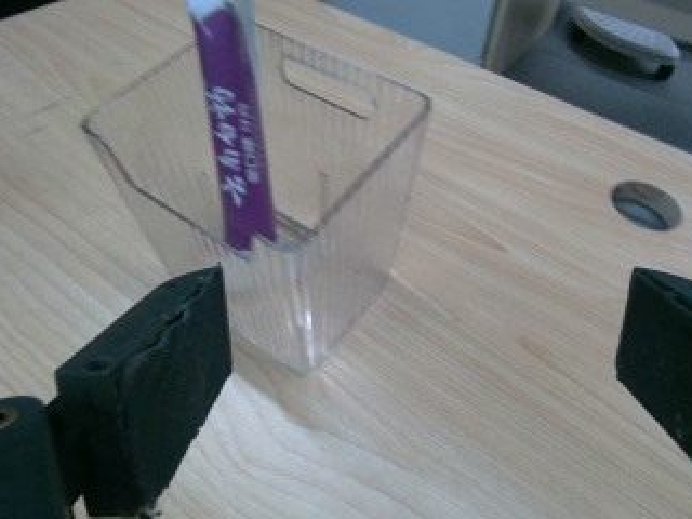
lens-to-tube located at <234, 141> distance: 21.2 cm
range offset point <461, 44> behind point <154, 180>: 113.7 cm
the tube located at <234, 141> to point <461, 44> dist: 135.2 cm
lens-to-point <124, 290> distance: 27.0 cm
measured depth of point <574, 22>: 171.6 cm
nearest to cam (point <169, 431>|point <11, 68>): point <169, 431>
